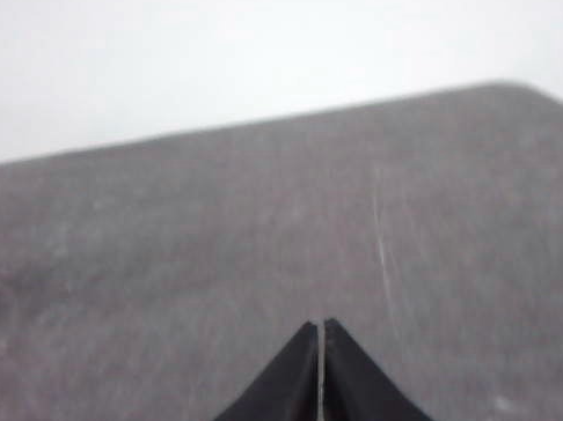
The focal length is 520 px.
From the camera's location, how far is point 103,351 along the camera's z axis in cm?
34.5

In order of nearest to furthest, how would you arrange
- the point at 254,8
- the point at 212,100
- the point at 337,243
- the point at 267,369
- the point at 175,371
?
the point at 267,369
the point at 175,371
the point at 337,243
the point at 254,8
the point at 212,100

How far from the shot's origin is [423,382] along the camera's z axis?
0.28 meters

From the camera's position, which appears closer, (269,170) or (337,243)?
(337,243)

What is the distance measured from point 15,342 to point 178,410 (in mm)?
145

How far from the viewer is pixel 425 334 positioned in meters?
0.31

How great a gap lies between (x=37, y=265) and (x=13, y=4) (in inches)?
14.09

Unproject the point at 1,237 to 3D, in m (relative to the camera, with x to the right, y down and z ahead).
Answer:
(-0.262, 0.026, 0.516)

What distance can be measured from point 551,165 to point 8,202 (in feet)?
1.83

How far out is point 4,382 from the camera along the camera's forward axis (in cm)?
33.4

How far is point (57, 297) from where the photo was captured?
410 millimetres

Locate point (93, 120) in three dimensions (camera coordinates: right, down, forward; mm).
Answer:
(-245, -117, 709)

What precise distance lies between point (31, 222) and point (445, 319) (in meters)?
0.41

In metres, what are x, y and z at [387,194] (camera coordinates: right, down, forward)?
(0.098, -0.014, 0.477)

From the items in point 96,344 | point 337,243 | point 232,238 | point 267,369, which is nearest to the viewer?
point 267,369

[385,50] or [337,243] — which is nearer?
[337,243]

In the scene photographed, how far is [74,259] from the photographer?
458 millimetres

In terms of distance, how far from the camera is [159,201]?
536 millimetres

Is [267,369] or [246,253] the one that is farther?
[246,253]

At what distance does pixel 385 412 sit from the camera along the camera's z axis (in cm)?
8.2

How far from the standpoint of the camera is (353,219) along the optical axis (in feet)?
1.47

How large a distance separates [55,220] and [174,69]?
260 millimetres

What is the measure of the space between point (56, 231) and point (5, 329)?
0.462 ft
